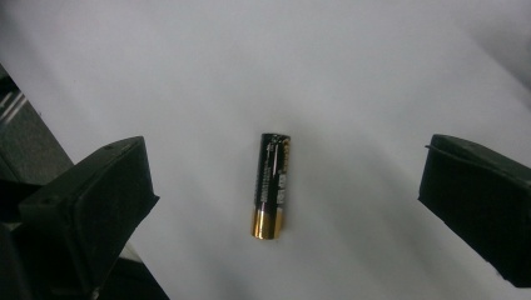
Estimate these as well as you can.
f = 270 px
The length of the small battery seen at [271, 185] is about 4.9 centimetres.
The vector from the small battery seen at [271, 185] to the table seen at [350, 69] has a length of 6.7 centimetres.
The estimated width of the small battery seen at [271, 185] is 1.3 centimetres.
